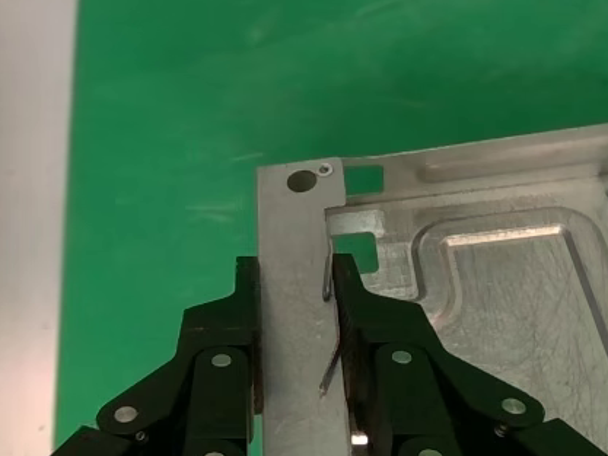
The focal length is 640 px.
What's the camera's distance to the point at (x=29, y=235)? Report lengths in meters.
It's about 0.352m away.
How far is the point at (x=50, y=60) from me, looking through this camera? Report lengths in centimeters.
The point at (x=50, y=60) sits about 38.2cm away.
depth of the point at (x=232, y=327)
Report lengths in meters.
The point at (x=232, y=327) sits about 0.128m away.
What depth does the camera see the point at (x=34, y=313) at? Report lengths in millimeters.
Somewhere near 337mm.
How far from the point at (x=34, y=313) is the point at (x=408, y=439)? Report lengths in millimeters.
Around 291mm.
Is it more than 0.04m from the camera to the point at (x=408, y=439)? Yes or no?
Yes
